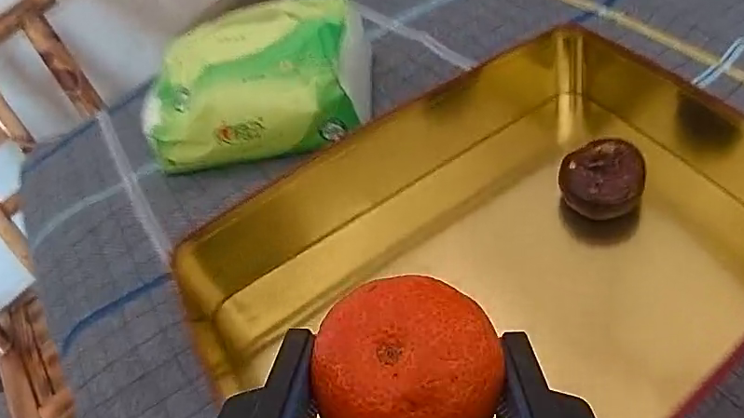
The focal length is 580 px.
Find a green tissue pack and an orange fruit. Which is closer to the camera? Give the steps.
Green tissue pack: at (268, 79), depth ≈ 31.0 cm
Orange fruit: at (408, 357), depth ≈ 9.9 cm
Compare the depths: 9.9 < 31.0
Closer: orange fruit
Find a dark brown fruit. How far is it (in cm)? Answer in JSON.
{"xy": [599, 181], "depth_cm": 24.7}
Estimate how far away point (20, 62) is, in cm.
78.0
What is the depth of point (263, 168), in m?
0.33
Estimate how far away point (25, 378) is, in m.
0.64
